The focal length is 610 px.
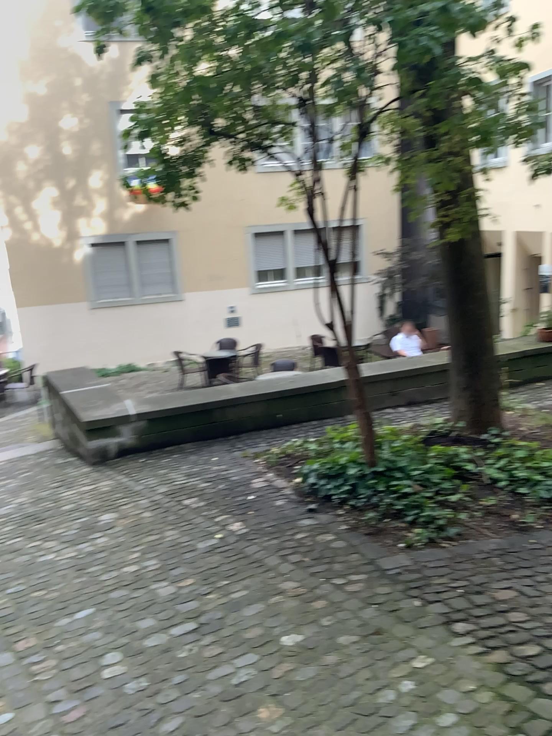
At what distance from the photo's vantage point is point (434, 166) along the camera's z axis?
3906 mm

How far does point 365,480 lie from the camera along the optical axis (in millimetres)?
4004

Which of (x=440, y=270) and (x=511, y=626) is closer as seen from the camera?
(x=511, y=626)

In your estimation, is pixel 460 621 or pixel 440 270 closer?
pixel 460 621

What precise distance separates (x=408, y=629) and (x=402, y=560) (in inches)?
24.8

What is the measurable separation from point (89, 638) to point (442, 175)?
11.0 feet

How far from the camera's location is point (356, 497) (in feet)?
12.8

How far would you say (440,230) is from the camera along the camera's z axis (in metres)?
4.51

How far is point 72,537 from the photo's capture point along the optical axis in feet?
12.4

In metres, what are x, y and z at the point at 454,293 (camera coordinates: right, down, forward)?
(1.35, -0.50, 4.61)

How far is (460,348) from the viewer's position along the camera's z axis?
15.2ft

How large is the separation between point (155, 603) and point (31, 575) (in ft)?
2.85

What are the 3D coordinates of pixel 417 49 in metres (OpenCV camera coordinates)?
(0.61, -1.33, 2.62)

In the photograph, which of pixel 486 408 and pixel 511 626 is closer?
pixel 511 626

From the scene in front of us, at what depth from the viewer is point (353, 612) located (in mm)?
2656

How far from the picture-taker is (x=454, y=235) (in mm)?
4496

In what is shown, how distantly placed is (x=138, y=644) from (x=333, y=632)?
2.67ft

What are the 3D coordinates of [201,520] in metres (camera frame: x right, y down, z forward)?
(-0.46, 1.01, 3.85)

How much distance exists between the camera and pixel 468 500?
373 cm

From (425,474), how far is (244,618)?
70.8 inches

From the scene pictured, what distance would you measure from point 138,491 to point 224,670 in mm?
2329
